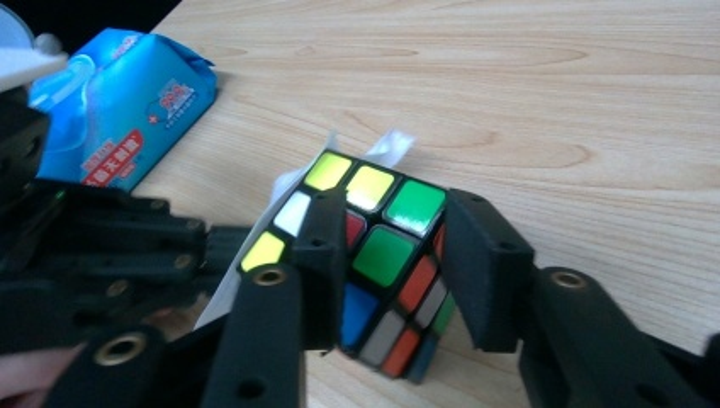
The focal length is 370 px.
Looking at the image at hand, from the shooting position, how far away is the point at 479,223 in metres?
0.08

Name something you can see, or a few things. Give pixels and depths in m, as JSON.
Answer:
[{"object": "cube", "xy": [374, 262], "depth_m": 0.096}]

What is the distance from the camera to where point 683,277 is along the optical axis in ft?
0.40

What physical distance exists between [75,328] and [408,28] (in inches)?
10.01

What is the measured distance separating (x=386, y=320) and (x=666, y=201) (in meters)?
0.12

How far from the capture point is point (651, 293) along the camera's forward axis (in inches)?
4.89

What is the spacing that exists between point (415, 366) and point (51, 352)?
124 millimetres

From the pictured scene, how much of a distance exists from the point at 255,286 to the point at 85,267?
92 millimetres

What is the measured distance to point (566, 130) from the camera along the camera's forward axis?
17.0cm

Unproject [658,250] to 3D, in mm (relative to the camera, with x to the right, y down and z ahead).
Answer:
(106, 17, 130)

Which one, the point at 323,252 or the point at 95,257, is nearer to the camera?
the point at 323,252

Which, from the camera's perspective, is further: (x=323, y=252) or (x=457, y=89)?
(x=457, y=89)

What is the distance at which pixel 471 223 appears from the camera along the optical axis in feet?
0.27

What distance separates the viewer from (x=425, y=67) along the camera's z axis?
232 millimetres

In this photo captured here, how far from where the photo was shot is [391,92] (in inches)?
9.12

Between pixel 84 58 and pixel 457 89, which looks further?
pixel 84 58

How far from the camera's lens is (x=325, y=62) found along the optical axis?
11.04 inches

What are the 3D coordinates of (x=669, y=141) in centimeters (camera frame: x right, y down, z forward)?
(12.6, -2.5, 14.9)
